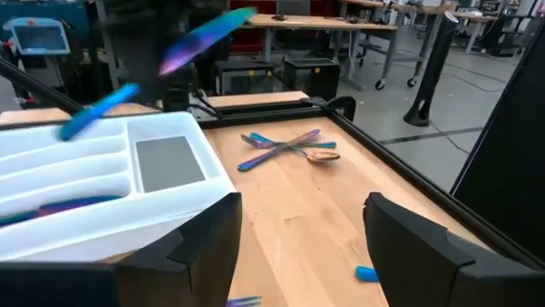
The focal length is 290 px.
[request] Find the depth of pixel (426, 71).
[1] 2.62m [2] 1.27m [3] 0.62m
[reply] [1] 2.62m
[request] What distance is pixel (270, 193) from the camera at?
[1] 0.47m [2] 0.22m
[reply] [1] 0.47m
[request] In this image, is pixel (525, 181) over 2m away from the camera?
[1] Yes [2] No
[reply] [2] No
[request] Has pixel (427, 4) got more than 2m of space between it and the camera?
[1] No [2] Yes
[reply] [2] Yes
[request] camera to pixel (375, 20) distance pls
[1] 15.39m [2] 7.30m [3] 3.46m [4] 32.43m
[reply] [3] 3.46m
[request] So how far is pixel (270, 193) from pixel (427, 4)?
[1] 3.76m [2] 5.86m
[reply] [1] 3.76m
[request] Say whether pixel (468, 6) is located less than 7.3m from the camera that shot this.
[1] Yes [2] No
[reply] [1] Yes
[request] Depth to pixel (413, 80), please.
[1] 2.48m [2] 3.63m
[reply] [2] 3.63m
